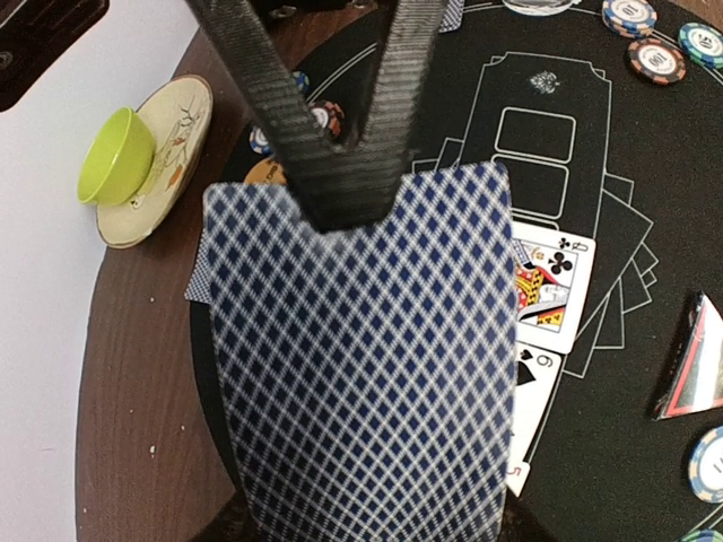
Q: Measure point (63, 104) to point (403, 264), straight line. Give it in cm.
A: 46.6 cm
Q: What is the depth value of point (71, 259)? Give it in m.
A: 0.346 m
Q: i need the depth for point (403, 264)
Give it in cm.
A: 6.7 cm
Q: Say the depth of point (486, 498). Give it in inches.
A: 2.6 in
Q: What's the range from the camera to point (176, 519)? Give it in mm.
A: 256 mm
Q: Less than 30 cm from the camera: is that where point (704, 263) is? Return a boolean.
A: True
